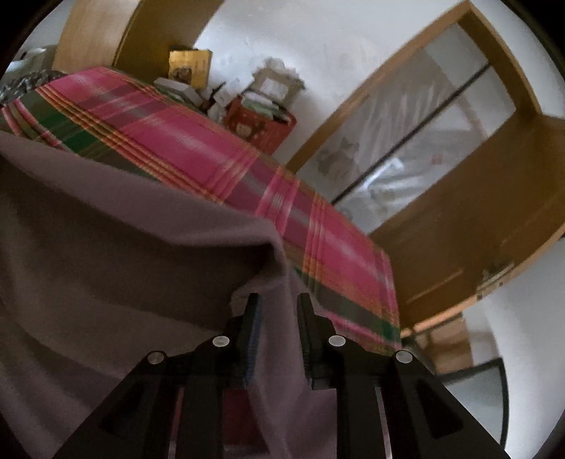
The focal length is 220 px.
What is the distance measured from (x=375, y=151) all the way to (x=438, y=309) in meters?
1.087

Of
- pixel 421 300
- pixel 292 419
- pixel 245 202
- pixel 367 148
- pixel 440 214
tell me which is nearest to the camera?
pixel 292 419

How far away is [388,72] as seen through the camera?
734 mm

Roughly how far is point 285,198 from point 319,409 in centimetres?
26.3

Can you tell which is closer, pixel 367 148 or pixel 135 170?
pixel 135 170

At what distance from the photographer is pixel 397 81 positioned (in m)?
0.915

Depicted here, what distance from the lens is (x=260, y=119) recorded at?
83.2 centimetres

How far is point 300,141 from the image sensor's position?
3.662 feet

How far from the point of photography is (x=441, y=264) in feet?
2.456

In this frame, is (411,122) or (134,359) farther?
(411,122)

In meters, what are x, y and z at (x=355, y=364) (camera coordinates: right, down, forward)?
(0.026, 0.043, 0.064)

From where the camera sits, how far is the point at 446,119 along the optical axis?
0.954 metres

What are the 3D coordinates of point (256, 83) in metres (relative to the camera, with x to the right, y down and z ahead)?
(-0.121, -0.758, 0.831)

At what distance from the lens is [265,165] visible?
1.054 ft

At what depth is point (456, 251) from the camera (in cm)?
71.0

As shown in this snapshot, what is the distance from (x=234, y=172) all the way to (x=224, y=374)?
248mm

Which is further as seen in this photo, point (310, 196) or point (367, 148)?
point (367, 148)

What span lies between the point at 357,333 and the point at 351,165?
54.30 inches

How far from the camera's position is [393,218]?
1.505 m

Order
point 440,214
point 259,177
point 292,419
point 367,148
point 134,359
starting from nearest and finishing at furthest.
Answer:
point 134,359 → point 292,419 → point 259,177 → point 440,214 → point 367,148

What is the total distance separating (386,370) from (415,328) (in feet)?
2.643

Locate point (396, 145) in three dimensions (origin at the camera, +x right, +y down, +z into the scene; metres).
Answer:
(0.767, -0.645, 1.207)

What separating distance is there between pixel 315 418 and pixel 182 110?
1.429ft
